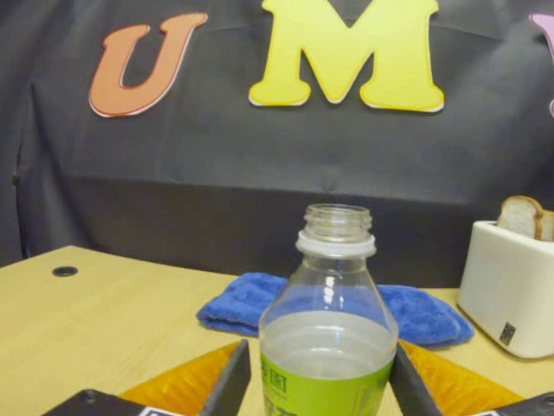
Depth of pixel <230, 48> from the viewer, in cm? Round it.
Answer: 57 centimetres
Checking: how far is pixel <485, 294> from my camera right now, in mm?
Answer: 338 millimetres
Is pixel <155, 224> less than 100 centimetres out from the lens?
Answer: yes
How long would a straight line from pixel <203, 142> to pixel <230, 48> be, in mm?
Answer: 239 millimetres
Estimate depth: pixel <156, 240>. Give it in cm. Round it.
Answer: 63 centimetres
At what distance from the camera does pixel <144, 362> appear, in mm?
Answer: 277 millimetres
